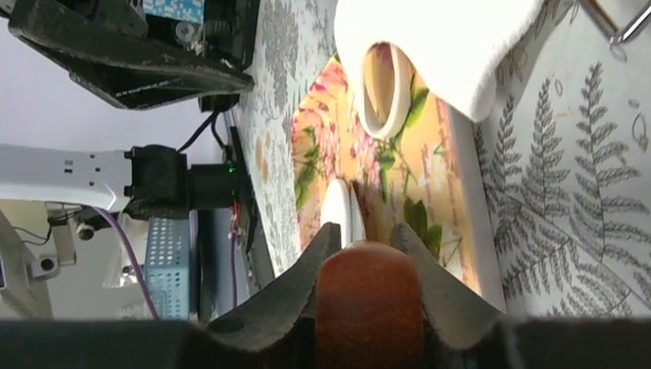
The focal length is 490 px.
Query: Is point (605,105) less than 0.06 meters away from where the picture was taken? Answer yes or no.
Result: No.
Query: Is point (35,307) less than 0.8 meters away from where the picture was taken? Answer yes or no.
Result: No.
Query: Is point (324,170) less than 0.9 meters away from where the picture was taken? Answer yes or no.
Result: Yes.
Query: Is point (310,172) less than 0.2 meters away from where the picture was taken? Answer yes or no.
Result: No.
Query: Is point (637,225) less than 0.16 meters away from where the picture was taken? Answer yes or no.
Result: Yes.
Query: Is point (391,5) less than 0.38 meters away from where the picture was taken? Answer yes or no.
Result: Yes.
